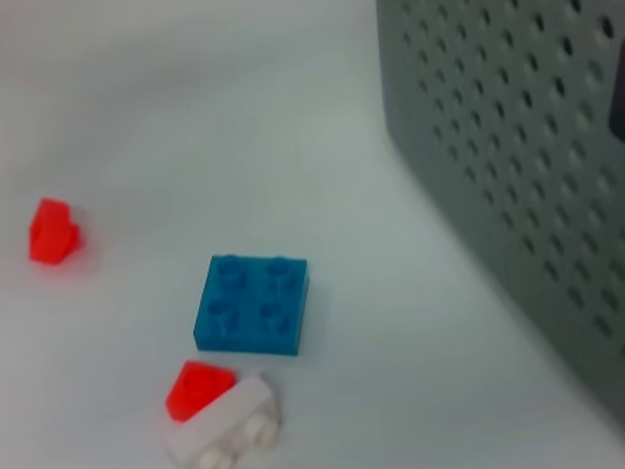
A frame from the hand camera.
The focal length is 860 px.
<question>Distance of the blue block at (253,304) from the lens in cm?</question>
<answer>26.0 centimeters.</answer>
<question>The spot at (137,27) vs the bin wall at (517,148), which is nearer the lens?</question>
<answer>The bin wall at (517,148).</answer>
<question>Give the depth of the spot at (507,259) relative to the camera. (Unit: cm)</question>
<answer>23.5 centimeters.</answer>
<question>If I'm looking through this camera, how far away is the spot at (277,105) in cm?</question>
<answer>33.8 centimeters.</answer>
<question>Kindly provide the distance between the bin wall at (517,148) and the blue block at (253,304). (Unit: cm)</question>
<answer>9.5 centimeters.</answer>
